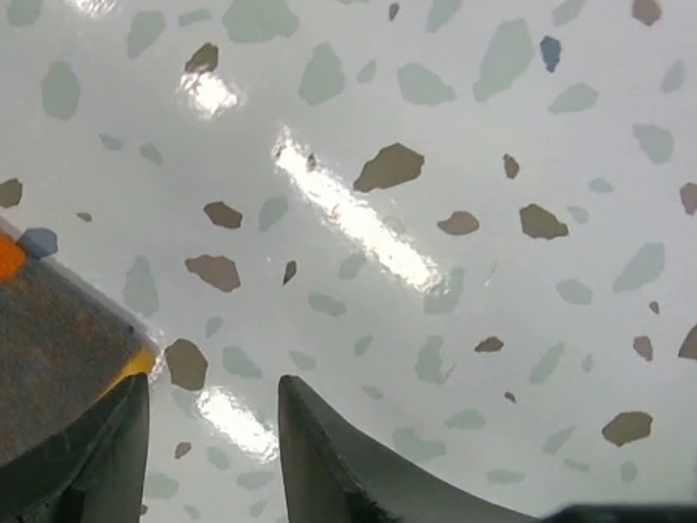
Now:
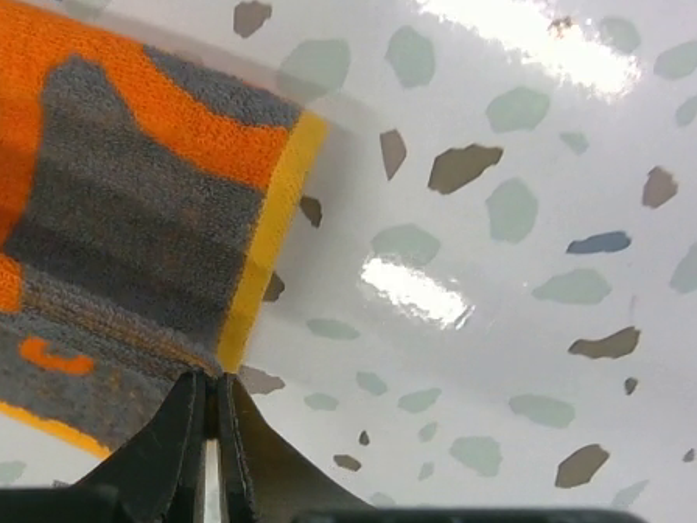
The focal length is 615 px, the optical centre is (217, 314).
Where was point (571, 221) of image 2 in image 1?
out of view
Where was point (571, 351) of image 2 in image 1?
out of view
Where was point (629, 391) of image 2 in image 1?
out of view
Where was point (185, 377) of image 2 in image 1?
on the gripper
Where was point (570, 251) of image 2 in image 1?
out of view
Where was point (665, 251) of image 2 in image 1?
out of view
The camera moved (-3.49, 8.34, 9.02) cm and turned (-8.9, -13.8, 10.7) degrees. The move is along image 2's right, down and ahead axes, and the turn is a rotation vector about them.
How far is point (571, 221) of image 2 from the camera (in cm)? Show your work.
Match in image 1: out of view, so can't triangulate
Depth ≈ 17.4 cm
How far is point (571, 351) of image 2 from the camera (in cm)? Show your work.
Match in image 1: out of view, so can't triangulate
Depth ≈ 19.0 cm
